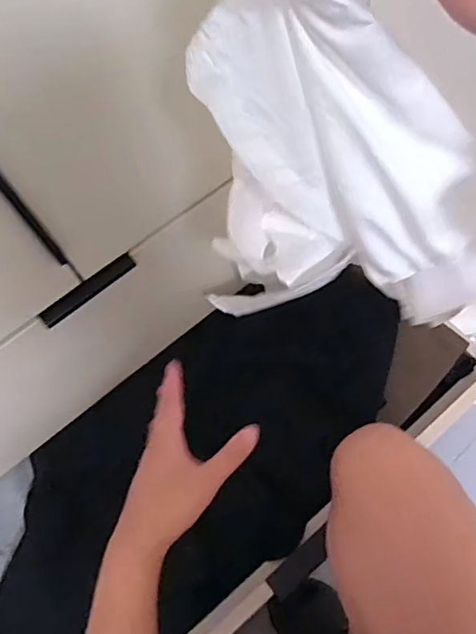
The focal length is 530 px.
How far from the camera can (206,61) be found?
0.316 metres

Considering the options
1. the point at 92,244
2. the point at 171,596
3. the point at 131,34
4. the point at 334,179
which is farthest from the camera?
the point at 171,596

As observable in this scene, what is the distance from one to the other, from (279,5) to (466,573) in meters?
0.448

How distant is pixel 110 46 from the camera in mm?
414

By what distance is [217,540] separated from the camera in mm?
668

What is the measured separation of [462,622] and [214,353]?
43.0 centimetres

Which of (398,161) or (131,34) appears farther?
(131,34)

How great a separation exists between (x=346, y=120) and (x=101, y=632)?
1.141 feet

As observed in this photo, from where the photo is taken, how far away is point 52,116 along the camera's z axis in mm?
425

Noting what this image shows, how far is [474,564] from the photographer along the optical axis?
1.425ft

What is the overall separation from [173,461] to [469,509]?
271 mm

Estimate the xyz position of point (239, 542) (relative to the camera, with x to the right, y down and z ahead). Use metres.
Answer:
(0.003, 0.293, 0.670)

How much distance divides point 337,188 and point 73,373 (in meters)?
0.482

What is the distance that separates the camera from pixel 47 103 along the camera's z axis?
417mm

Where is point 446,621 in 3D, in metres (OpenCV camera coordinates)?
(0.179, 0.262, 0.424)

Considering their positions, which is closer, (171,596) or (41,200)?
(41,200)

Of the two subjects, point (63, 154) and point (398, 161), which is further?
point (63, 154)

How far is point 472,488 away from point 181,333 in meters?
0.555

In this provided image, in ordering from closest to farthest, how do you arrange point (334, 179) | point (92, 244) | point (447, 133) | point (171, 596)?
point (447, 133) → point (334, 179) → point (92, 244) → point (171, 596)

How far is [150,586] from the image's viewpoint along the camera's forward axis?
0.359 metres

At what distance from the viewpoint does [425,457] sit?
0.464 m

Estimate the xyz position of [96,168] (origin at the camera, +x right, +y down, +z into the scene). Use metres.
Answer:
(-0.118, -0.125, 0.473)

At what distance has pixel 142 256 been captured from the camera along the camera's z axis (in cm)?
69.1
